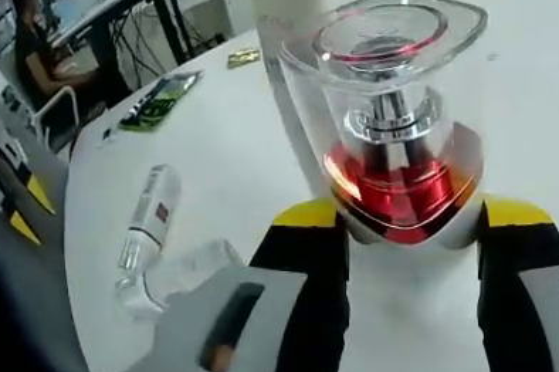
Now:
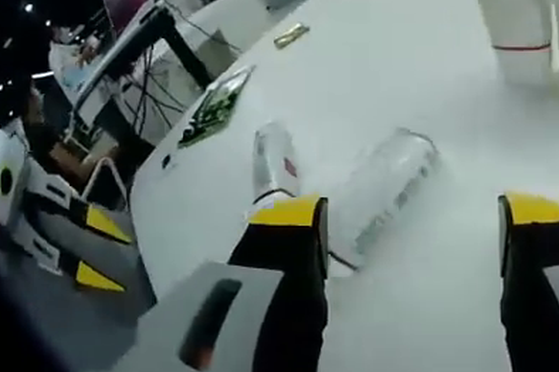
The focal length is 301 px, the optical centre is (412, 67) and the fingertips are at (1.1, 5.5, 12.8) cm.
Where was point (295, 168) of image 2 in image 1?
[168, 214]
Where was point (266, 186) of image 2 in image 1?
[138, 222]
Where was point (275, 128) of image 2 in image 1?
[169, 169]
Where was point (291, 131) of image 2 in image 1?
[186, 173]
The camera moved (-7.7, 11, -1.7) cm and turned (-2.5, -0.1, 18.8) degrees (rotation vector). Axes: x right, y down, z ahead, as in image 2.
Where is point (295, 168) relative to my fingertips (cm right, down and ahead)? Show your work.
Match in image 1: (168, 214)
Lens distortion: too large to triangulate
Depth ≈ 20.4 cm
Right of the camera ≈ -8.7 cm
Down from the camera ≈ 7.6 cm
Offset = (right, down, depth) − fingertips = (-8.7, 7.6, 20.4) − (1.1, 5.5, 12.8) = (-9.8, 2.1, 7.6) cm
If I closed now, would that point be between the fingertips? no
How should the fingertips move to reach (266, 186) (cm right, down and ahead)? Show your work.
Match in image 1: (138, 222)
Lens distortion: too large to triangulate
Depth ≈ 16.6 cm
Right of the camera ≈ -9.4 cm
Down from the camera ≈ 7.7 cm
Offset = (right, down, depth) − fingertips = (-9.4, 7.7, 16.6) − (1.1, 5.5, 12.8) = (-10.5, 2.2, 3.8) cm
If I closed now, would that point be between the fingertips? no
